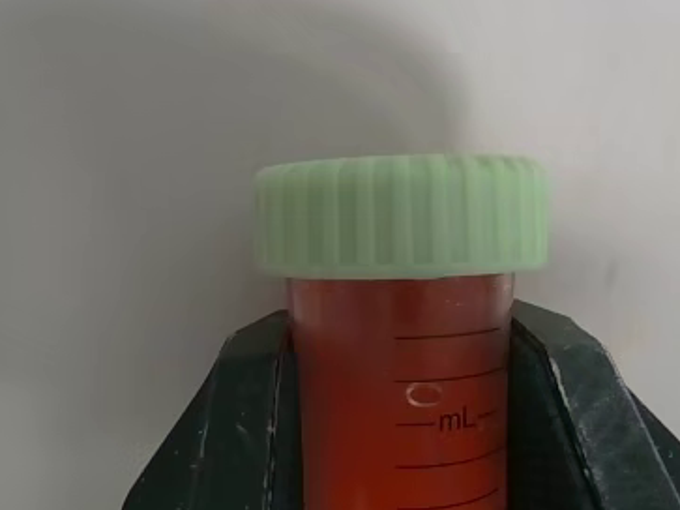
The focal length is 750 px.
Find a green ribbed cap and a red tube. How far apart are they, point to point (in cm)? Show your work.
Green ribbed cap: pixel (368, 216), depth: about 7.7 cm
Red tube: pixel (401, 357), depth: about 7.9 cm
Offset across the image: about 1.5 cm
Depth offset = 7.9 - 7.7 = 0.2 cm
Straight-line distance = sqrt(offset across the image^2 + depth offset^2) = sqrt(1.5^2 + 0.2^2) = 1.5 cm
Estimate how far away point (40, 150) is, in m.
0.10
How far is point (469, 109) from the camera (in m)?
0.10
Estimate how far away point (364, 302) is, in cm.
8.0
